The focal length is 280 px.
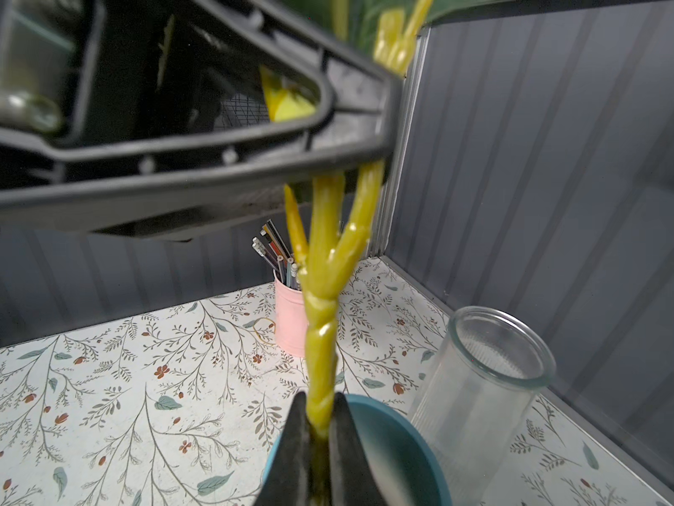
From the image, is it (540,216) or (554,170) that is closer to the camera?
(554,170)

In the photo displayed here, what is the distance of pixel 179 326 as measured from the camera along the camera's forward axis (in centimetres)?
44.0

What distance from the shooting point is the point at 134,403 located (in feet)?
1.10

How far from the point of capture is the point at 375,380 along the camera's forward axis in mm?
404

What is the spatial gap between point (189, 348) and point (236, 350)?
68mm

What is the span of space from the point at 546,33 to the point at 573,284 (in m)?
0.31

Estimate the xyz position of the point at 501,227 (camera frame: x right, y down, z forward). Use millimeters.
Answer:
(262, -39, 468)

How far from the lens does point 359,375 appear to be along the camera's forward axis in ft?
1.34

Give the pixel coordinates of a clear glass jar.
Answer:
[488, 394]

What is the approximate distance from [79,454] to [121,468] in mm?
50

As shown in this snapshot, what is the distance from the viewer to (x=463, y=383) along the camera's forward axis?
0.20m

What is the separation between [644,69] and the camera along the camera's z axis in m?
0.31

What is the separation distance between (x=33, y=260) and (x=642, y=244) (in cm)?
78.9

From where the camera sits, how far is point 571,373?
0.42m

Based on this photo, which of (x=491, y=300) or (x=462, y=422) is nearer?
(x=462, y=422)

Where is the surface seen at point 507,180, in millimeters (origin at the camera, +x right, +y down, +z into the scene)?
(259, -104, 447)

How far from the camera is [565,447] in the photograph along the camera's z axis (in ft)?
1.18
